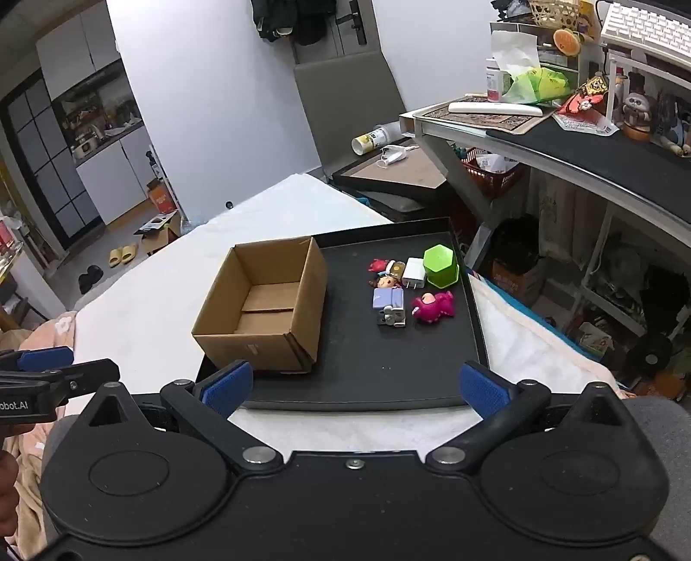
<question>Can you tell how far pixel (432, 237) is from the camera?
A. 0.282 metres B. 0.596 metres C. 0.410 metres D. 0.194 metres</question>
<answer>B.</answer>
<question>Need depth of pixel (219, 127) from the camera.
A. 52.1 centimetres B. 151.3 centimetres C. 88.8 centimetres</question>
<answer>B.</answer>
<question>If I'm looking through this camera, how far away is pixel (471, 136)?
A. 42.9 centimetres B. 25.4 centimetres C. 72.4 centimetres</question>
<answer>A.</answer>
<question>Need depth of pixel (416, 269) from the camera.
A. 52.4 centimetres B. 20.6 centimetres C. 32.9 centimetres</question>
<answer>A.</answer>
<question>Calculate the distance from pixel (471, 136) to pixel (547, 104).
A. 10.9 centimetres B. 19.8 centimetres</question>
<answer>B.</answer>
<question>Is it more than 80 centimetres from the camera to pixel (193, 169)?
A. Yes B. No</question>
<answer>A.</answer>
